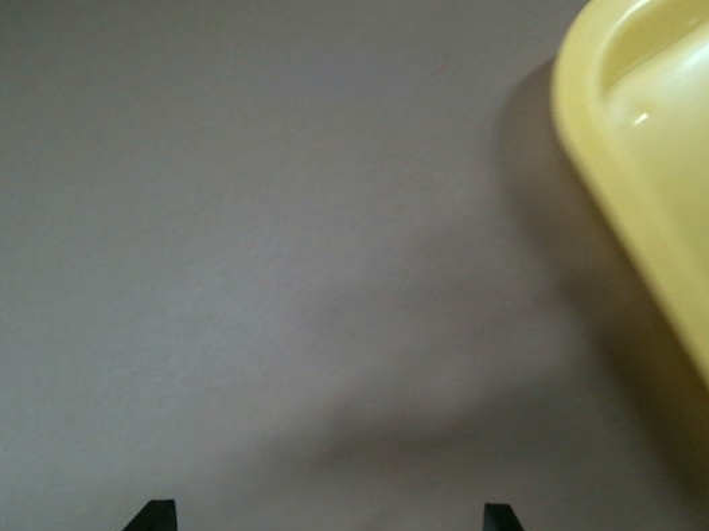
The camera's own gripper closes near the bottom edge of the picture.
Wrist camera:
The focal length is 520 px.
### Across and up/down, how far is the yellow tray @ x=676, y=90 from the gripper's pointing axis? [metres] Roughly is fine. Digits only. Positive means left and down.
-0.13, -0.14

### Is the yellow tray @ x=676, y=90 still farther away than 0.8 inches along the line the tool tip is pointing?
Yes

